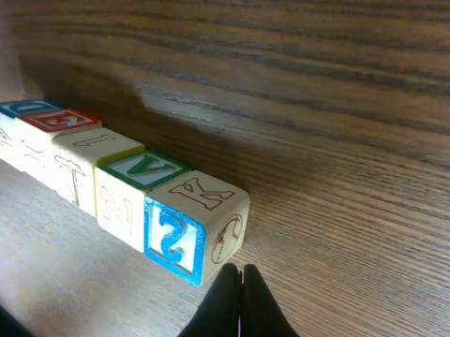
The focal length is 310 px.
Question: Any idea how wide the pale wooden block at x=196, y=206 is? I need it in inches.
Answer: 1.7 inches

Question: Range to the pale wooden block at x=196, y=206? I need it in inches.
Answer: 4.4 inches

